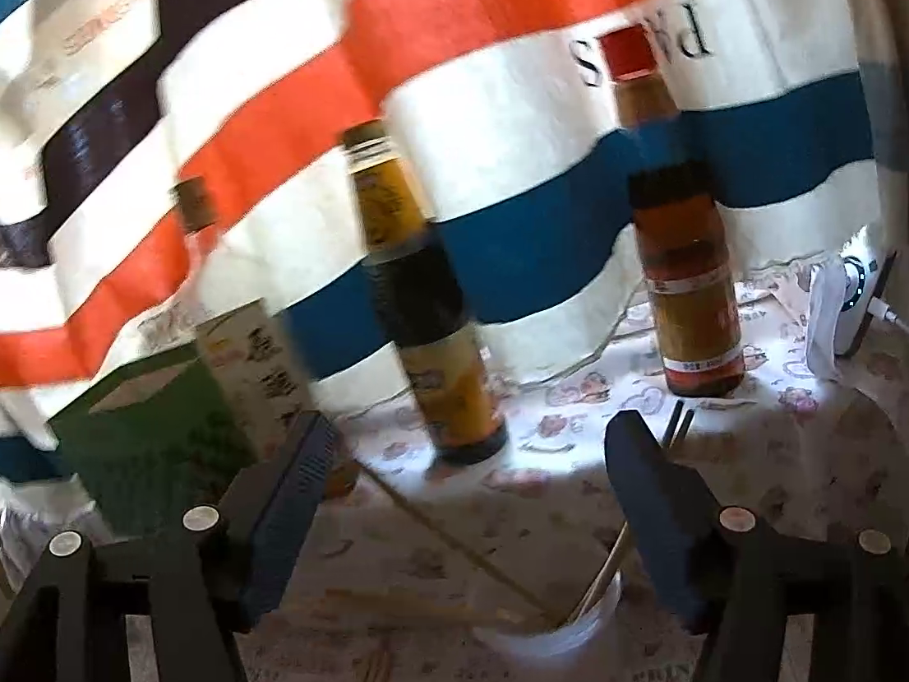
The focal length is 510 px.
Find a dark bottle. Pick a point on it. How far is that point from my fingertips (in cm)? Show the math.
Where the fingertips would meet: pixel (474, 425), depth: about 12.9 cm
Dark bottle: pixel (422, 312), depth: about 32.4 cm
Forward = object depth - fingertip depth = 32.4 - 12.9 = 19.5 cm
Right of the fingertips: about -3.2 cm
Down from the fingertips: about -2.0 cm
Total distance = sqrt(forward^2 + right^2 + down^2) = sqrt(19.5^2 + (-3.2)^2 + (-2.0)^2) = 19.9 cm
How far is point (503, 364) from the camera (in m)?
0.298
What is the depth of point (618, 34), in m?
0.283
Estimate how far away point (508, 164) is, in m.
0.257
